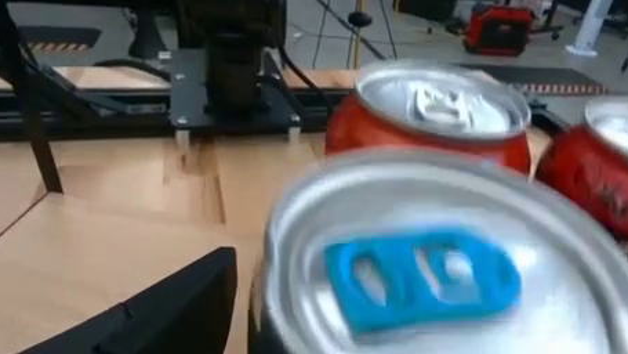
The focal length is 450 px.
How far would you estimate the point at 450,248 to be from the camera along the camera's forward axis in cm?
6.4

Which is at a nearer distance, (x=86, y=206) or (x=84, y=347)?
(x=84, y=347)

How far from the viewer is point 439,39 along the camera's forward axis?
353.2cm

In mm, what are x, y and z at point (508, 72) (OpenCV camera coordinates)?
(1347, -720, 3076)

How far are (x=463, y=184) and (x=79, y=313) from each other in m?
0.20

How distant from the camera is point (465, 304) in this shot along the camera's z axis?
57 mm

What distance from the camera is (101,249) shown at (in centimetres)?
24.7

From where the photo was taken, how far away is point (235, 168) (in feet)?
1.30

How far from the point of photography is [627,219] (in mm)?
119

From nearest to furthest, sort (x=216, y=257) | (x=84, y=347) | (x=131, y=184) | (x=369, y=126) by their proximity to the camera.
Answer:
(x=84, y=347) < (x=216, y=257) < (x=369, y=126) < (x=131, y=184)

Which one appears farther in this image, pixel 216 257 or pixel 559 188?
pixel 559 188

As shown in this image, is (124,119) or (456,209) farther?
(124,119)

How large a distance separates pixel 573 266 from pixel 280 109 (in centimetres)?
39.6

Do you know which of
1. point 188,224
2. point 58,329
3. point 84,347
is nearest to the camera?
point 84,347

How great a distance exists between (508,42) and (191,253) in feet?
11.91

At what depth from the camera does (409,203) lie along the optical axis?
7.1cm

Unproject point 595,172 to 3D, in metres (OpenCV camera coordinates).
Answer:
(0.080, -0.001, 0.125)

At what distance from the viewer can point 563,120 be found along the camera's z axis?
1.703 ft

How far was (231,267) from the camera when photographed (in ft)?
0.33

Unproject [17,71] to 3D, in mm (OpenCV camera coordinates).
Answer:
(-158, -56, 241)

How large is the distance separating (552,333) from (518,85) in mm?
3173

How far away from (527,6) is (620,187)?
4245mm

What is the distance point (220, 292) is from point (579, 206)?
10.5 cm
